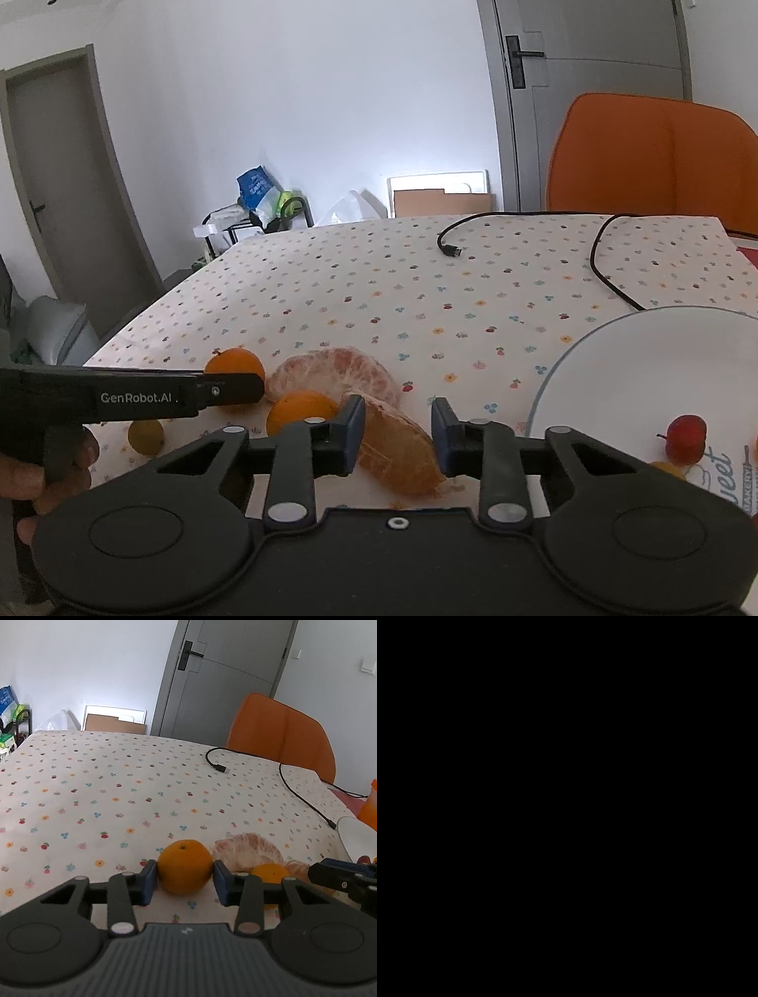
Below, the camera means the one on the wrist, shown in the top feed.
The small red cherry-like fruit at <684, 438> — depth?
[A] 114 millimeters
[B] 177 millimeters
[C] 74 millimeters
[A]
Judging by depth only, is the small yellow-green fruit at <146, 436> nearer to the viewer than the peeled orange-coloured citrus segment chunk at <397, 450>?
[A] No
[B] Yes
[A]
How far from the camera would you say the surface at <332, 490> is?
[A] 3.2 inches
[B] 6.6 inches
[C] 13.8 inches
[B]
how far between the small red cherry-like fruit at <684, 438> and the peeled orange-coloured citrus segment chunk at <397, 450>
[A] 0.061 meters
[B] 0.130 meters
[B]
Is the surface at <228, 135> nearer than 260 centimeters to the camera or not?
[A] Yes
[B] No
[A]
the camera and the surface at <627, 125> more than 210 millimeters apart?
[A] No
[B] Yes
[B]
